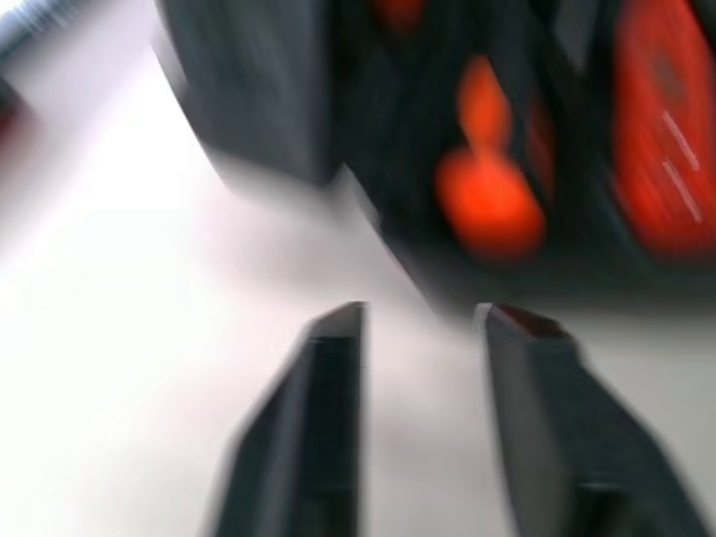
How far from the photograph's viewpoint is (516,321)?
3.73 inches

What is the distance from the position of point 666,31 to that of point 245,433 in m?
0.109

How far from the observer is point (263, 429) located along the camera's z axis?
70 millimetres

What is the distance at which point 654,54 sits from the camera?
0.114 metres

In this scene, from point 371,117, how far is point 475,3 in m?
0.031

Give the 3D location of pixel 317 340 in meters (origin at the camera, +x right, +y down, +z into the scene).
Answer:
(-0.005, 0.010, 0.081)

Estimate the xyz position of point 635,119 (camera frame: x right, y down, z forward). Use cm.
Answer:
(5.5, -2.9, 11.4)

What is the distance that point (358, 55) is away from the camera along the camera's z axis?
0.406 ft

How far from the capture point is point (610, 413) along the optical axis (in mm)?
68

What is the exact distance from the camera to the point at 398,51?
123mm

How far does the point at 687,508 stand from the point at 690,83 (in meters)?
0.088

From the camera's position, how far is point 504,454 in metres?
0.078

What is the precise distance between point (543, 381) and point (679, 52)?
0.269ft

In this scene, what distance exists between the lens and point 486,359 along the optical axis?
109mm

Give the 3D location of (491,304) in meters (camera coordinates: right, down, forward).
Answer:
(0.025, 0.007, 0.111)

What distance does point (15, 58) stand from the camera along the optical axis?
0.446 metres

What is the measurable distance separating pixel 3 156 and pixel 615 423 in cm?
37.2

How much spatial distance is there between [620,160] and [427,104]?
41 millimetres
